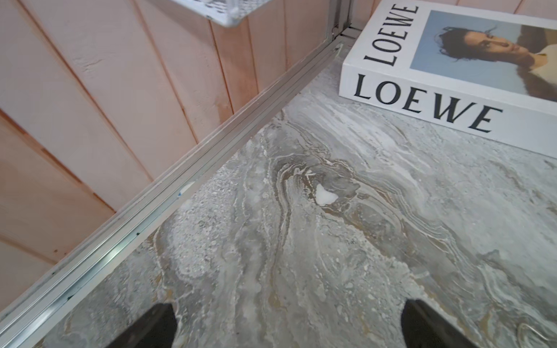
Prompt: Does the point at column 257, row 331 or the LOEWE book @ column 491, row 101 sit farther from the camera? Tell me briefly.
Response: The LOEWE book @ column 491, row 101 lies farther out.

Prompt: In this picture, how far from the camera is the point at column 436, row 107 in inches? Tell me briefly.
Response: Close to 9.3in.

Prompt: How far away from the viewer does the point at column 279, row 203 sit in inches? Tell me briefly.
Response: I'd estimate 8.4in.

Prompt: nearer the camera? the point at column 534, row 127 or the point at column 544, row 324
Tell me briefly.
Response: The point at column 544, row 324 is nearer.

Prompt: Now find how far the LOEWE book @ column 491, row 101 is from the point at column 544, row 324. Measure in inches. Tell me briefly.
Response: It comes to 6.4in.

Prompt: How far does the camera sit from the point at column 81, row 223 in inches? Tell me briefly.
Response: It's roughly 9.7in from the lens.

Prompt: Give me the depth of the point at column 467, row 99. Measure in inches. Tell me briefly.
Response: About 8.6in from the camera.

